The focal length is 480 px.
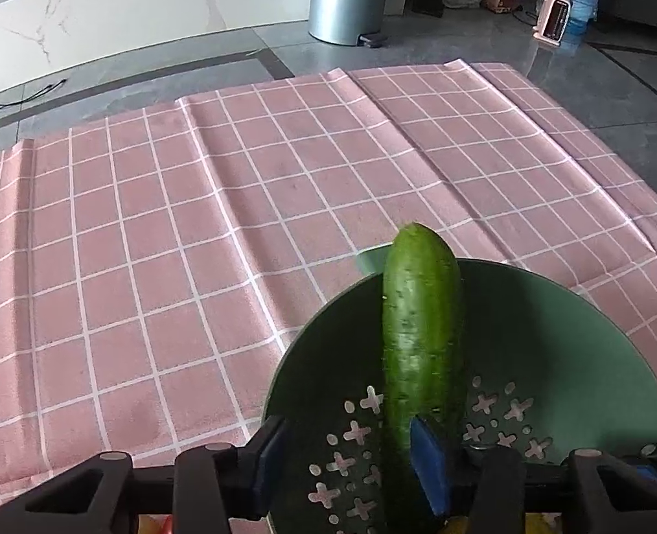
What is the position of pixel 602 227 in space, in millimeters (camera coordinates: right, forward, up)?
(245, 385, 40)

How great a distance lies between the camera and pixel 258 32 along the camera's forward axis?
1.49m

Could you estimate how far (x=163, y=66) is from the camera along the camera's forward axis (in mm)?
1312

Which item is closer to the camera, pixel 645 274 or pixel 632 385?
pixel 632 385

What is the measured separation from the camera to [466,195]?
0.39 meters

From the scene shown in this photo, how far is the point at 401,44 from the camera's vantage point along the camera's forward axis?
4.997 feet

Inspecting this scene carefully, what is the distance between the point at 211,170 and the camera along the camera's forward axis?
0.38 metres

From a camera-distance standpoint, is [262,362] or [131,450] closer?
[131,450]

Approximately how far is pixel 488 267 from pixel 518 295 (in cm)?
2.4

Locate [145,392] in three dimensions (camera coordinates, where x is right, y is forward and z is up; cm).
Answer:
(-10.5, 25.5, -6.9)

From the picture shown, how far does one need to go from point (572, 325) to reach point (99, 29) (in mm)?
1556

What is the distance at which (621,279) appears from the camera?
13.58 inches

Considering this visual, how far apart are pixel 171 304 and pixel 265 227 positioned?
9.0 cm

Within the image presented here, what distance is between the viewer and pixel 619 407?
0.21 meters

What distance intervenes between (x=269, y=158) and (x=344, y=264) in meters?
0.13

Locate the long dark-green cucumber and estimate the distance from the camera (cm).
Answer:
(421,357), 18.6 cm

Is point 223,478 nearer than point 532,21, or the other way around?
point 223,478

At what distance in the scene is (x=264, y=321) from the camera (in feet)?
0.96
